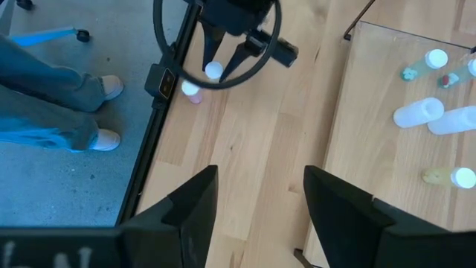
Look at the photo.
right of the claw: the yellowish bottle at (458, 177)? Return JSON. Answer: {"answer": true}
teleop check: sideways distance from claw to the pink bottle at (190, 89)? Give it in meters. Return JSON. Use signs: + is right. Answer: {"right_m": -0.085}
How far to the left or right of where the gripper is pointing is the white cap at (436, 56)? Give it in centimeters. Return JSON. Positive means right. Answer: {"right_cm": 27.1}
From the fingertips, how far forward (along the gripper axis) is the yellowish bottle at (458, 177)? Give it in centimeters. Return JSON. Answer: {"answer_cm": 17.7}
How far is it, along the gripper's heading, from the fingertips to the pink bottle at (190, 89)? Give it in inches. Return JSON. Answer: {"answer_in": 11.0}
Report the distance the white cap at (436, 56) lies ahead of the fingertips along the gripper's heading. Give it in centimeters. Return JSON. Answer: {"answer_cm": 26.0}
